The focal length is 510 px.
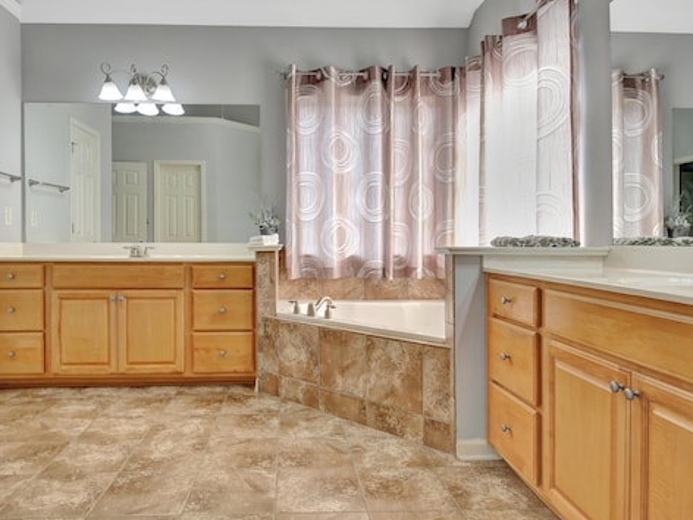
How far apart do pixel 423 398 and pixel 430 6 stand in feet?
8.70

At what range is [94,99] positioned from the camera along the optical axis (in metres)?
3.56

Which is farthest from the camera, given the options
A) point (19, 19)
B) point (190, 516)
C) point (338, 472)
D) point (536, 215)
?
point (19, 19)

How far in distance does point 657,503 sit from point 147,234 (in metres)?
3.29

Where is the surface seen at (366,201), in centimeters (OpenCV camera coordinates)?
(13, -40, 357)

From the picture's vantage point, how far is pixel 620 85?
2.18m

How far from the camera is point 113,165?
3550 mm

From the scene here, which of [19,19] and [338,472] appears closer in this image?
[338,472]

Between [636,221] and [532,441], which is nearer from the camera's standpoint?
[532,441]

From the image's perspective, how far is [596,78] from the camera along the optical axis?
2.34 m

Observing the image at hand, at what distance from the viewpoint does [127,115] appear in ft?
11.7

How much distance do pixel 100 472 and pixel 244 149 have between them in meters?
2.39

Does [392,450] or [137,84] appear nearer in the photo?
[392,450]

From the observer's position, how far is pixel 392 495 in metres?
1.84

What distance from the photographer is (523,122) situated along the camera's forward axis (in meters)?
2.88

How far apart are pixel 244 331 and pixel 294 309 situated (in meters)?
0.36

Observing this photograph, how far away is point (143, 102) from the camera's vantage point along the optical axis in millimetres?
3533

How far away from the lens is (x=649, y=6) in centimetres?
203

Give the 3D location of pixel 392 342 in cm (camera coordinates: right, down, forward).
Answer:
(22, 40, 246)

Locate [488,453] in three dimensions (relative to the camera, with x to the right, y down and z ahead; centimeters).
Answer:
(60, 82, 219)

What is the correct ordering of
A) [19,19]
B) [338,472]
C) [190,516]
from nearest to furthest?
[190,516]
[338,472]
[19,19]

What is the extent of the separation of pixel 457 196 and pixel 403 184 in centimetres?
39

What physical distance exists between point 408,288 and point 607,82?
5.93 feet
